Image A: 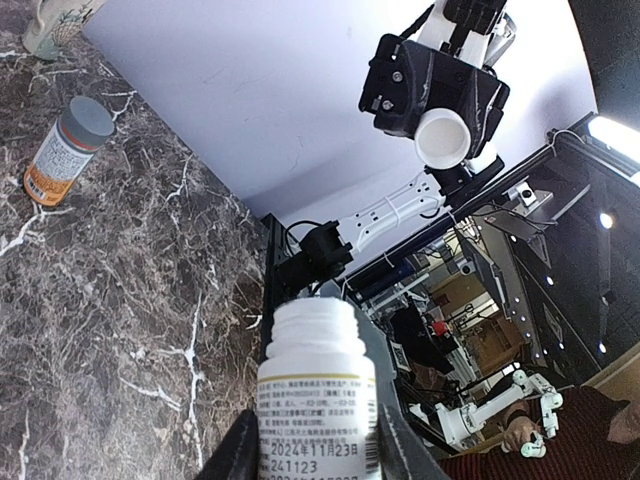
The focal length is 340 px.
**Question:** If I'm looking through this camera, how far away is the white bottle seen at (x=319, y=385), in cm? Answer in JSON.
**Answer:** {"result_cm": 8}

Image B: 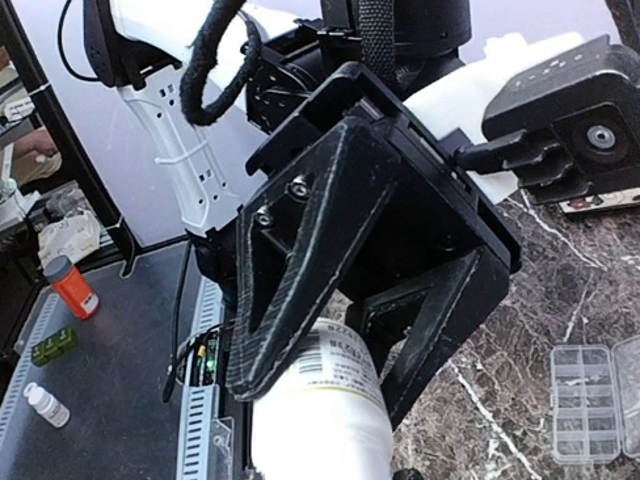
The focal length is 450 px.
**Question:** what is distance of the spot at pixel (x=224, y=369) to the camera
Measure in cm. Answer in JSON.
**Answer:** {"result_cm": 54}

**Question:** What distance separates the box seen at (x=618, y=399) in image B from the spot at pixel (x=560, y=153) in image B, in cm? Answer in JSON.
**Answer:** {"result_cm": 39}

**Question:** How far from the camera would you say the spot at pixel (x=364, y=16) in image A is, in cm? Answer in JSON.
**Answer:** {"result_cm": 58}

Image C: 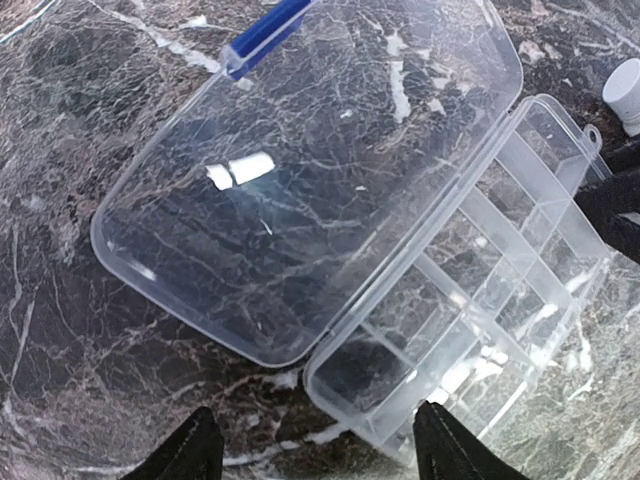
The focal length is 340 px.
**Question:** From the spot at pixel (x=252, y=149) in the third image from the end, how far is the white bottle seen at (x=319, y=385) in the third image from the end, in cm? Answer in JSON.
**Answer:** {"result_cm": 70}

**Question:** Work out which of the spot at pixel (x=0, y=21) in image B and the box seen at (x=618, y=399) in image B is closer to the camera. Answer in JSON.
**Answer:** {"result": "box seen at (x=618, y=399) in image B"}

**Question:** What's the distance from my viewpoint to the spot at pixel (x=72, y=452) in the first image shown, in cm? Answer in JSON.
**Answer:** {"result_cm": 18}

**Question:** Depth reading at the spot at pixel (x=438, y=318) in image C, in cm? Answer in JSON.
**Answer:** {"result_cm": 11}

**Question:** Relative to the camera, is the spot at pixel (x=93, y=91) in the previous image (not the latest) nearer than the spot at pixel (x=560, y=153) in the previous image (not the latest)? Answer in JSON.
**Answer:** {"result": false}

